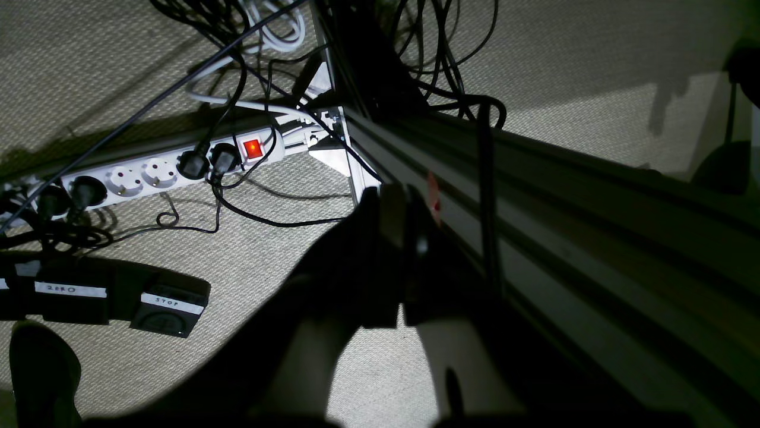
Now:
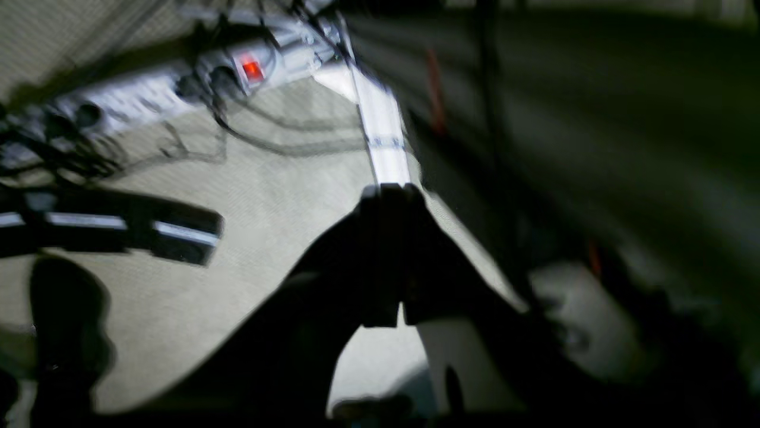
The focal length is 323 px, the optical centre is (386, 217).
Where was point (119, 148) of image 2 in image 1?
[113, 218]
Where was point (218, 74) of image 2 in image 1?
[219, 150]
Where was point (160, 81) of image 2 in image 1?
[162, 154]
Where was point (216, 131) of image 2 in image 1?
[213, 202]
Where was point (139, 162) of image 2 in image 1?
[131, 232]
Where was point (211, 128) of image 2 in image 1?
[208, 199]
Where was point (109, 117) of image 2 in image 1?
[106, 188]
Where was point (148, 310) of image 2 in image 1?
[117, 385]
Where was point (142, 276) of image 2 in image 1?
[116, 348]
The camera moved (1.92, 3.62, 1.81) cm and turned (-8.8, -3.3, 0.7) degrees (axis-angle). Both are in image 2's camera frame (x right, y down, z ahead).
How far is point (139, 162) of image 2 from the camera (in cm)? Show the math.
Same point in image 1: (131, 232)
Lens distortion: small
Corrected for the turn = (131, 232) rotated by (8.8, 3.3, -0.7) degrees = (159, 186)
Shift in y = 186 - 162 = 24 px
Pixels from centre = 186 - 217 = -31 px
Depth = (focal length * move down - pixels from centre * move ahead) / shift = (323 * 3.62 - (-31) * 1.81) / 24 = (1169.26 - (-56.11)) / 24 = 1225.37 / 24 = 51.1 cm
